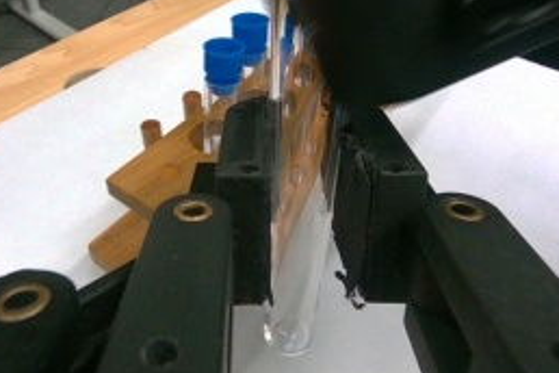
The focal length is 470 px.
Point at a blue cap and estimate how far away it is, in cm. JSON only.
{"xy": [226, 50], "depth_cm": 18.4}
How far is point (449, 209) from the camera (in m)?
0.070
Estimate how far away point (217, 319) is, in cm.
5.0
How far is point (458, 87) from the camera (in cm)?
38.2
